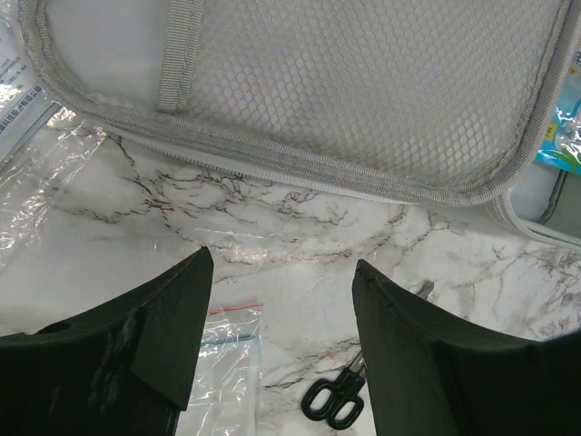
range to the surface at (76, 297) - 7.1 inches.
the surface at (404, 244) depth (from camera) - 10.9 inches.
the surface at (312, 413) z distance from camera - 10.8 inches.
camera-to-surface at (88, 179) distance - 6.6 inches.
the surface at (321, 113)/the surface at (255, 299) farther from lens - The surface at (255, 299).
